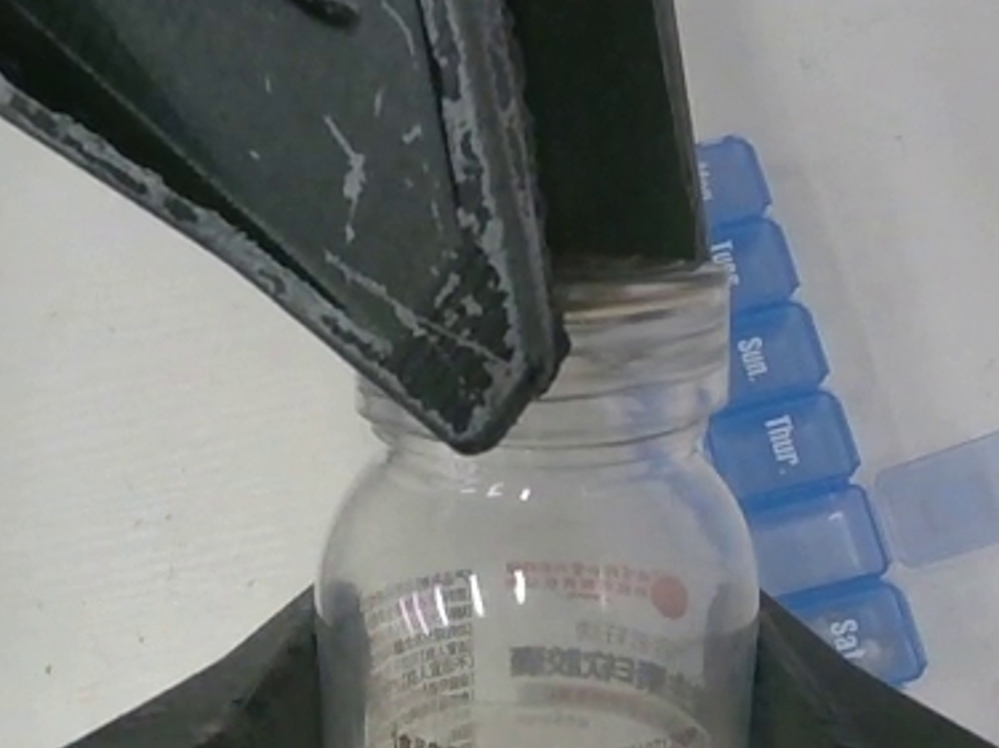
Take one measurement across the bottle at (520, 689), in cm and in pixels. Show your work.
Real size ≈ 4.8 cm
Endpoints: (323, 689), (749, 689)
Size in pixels = 749 − 323 = 426 px
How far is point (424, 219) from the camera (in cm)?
8.1
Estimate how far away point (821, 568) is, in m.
0.282
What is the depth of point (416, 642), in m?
0.106
